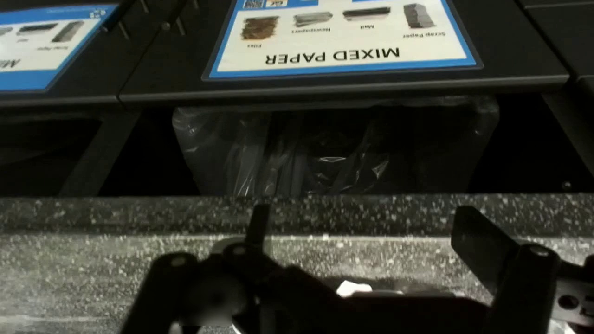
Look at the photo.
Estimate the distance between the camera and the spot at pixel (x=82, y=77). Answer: roughly 0.397 metres
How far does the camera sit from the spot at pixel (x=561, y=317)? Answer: roughly 0.113 metres
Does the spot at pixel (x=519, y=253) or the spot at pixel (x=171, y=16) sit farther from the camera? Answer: the spot at pixel (x=171, y=16)
